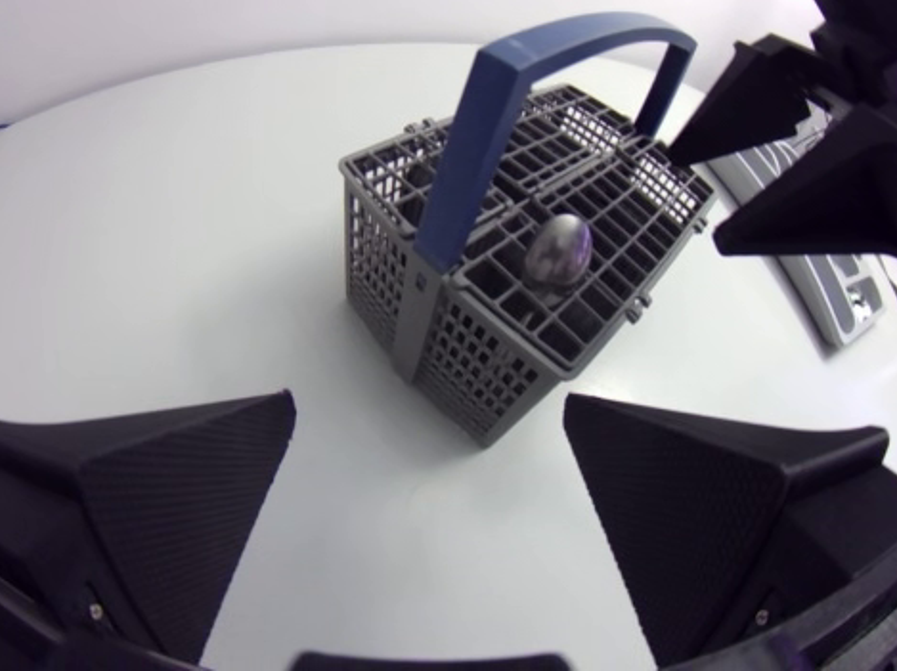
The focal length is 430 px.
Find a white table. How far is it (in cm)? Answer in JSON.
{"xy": [123, 232], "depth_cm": 30.1}
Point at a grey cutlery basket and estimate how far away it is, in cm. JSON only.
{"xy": [391, 270], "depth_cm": 21.8}
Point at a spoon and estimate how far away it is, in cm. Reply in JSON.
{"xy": [559, 251], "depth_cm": 16.2}
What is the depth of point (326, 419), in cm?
24.9
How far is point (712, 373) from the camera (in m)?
0.31
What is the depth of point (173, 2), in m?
0.39
